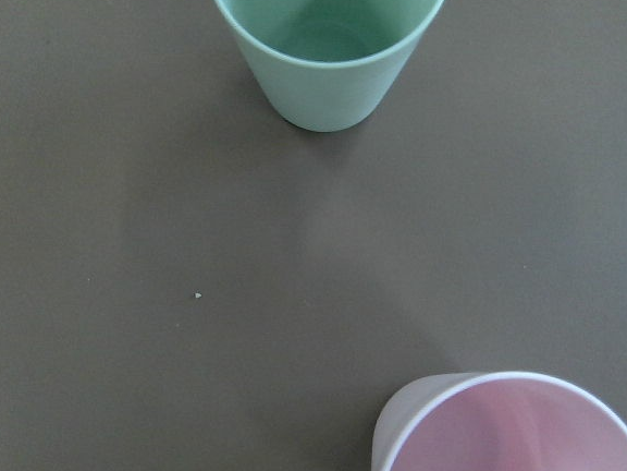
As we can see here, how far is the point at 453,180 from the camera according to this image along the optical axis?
22.9 centimetres

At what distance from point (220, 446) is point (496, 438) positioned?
0.115 metres

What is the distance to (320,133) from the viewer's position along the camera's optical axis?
23.3 centimetres

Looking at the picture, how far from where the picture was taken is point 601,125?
0.233 meters

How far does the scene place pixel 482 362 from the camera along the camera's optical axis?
0.708 ft

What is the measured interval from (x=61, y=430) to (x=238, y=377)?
77 mm

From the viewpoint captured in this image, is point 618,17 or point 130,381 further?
point 618,17

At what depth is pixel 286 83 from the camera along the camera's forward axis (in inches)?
6.77

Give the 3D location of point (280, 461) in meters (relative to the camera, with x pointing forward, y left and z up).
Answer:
(0.209, 0.014, -0.094)

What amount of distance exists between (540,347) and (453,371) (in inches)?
1.56

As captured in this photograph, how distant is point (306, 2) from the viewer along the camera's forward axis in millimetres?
229

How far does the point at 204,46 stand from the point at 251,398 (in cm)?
16.1

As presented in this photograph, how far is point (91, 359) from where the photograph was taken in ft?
0.709

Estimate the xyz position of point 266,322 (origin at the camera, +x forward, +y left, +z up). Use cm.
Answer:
(21.9, 2.0, -3.7)

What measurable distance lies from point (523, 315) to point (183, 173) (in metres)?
0.163

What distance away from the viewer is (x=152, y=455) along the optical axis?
21.0cm

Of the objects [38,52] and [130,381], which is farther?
[38,52]

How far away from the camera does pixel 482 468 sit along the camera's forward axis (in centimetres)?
20.6

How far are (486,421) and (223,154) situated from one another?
0.531 feet

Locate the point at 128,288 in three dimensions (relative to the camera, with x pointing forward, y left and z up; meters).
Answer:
(0.221, 0.080, -0.023)

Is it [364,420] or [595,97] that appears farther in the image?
[595,97]
